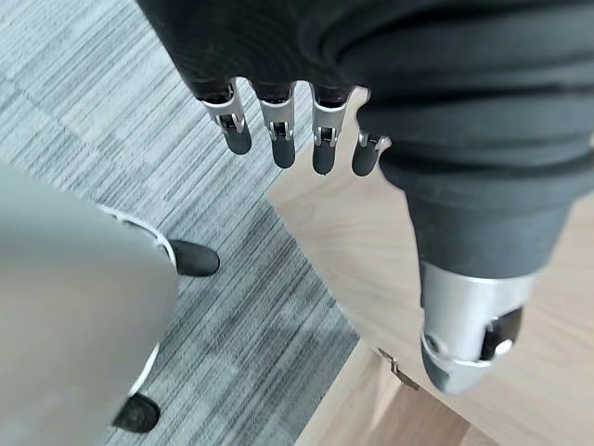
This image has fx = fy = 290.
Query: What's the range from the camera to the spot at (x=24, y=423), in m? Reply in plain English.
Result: The depth of the spot at (x=24, y=423) is 0.111 meters.
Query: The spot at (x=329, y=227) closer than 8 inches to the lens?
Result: No
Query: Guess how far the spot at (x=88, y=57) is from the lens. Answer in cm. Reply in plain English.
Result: The spot at (x=88, y=57) appears at a camera distance of 54.0 centimeters.
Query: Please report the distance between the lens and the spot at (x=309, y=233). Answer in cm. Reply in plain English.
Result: The spot at (x=309, y=233) is at a depth of 49.4 centimeters.
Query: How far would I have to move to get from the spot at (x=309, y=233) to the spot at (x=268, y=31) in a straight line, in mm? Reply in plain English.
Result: The distance of the spot at (x=309, y=233) from the spot at (x=268, y=31) is about 435 millimeters.
